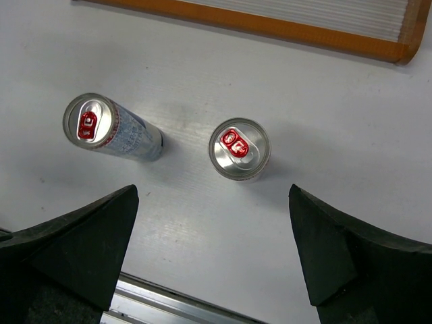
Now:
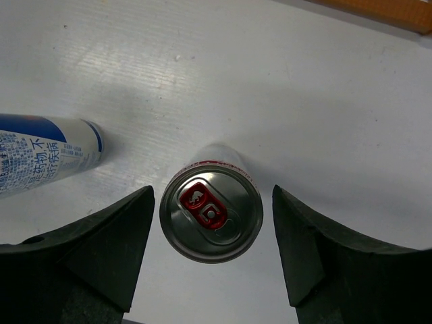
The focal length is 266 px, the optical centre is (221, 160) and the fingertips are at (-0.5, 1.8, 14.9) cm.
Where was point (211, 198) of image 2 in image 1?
[239, 138]
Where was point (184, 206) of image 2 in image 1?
[222, 142]
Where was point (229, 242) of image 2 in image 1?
[250, 166]
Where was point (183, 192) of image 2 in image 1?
[222, 134]
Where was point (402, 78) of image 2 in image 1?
[385, 94]
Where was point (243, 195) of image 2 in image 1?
[260, 138]
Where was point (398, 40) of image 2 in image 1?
[379, 68]
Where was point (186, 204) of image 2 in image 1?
[223, 141]
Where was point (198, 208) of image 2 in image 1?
[231, 144]
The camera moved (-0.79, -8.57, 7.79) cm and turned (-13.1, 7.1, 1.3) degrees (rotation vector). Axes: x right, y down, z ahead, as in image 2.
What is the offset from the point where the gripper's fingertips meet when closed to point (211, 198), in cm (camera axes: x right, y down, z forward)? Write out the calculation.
In image 1: (239, 138)
Lens distortion: small
Corrected for the turn = (239, 138) rotated by (13.1, -7.1, -1.3) degrees = (205, 74)
Shift in y = 74 - 198 = -124 px
Pixels from centre = 74 - 160 = -86 px
Depth = (focal length × move down - pixels from centre × move ahead) / shift = (266 × (-8.57) - (-86) × 7.79) / (-124) = (-2279.62 - (-669.94)) / (-124) = -1609.68 / (-124) = 13.0 cm
Right of the camera = (x - centre x) × depth / focal length = (211 - 221) × 13.0 / 266 = -0.5 cm
Down from the camera = (y - centre y) × depth / focal length = (198 - 160) × 13.0 / 266 = 1.9 cm
From the fingertips = (right, down, depth) - fingertips = (-0.5, 1.9, 13.0) - (-0.5, 1.8, 14.9) = (0.0, 0.1, -1.9) cm
Between the fingers? maybe
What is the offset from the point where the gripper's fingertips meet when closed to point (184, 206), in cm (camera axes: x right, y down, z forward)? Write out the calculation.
In image 1: (222, 142)
Lens distortion: small
Corrected for the turn = (222, 142) rotated by (13.1, -7.1, -1.3) degrees = (187, 79)
Shift in y = 79 - 206 = -127 px
Pixels from centre = 79 - 160 = -81 px
Depth = (focal length × move down - pixels from centre × move ahead) / shift = (266 × (-8.57) - (-81) × 7.79) / (-127) = (-2279.62 - (-630.99)) / (-127) = -1648.63 / (-127) = 13.0 cm
Right of the camera = (x - centre x) × depth / focal length = (184 - 221) × 13.0 / 266 = -1.8 cm
Down from the camera = (y - centre y) × depth / focal length = (206 - 160) × 13.0 / 266 = 2.2 cm
From the fingertips = (right, down, depth) - fingertips = (-1.8, 2.2, 13.0) - (-0.5, 1.8, 14.9) = (-1.3, 0.4, -1.9) cm
Between the fingers? maybe
